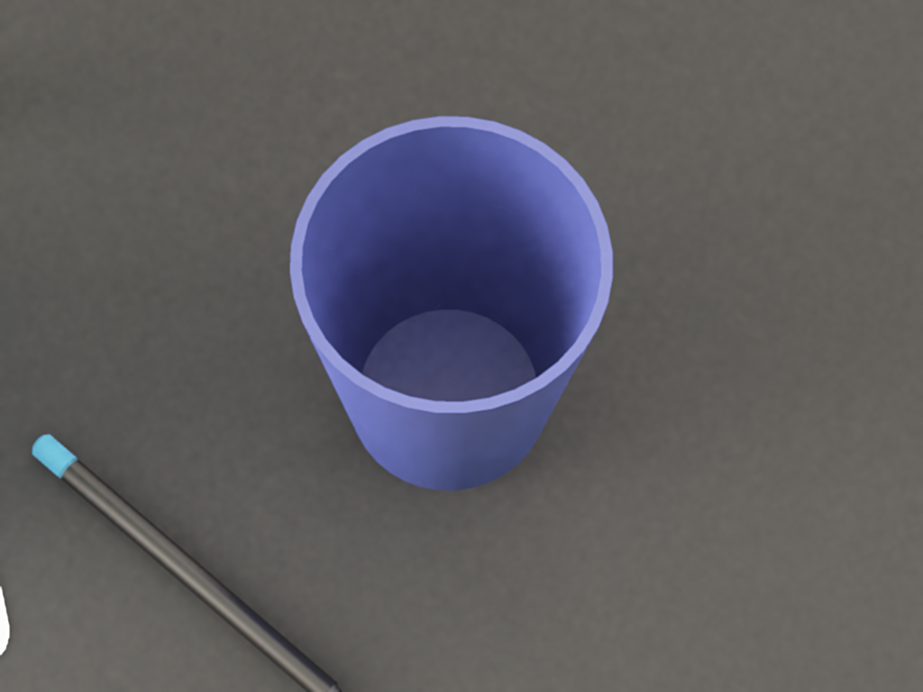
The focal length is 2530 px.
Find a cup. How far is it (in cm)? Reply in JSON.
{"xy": [451, 292], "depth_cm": 75.3}
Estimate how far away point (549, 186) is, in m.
0.68
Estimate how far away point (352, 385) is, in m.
0.65
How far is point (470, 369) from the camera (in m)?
0.76
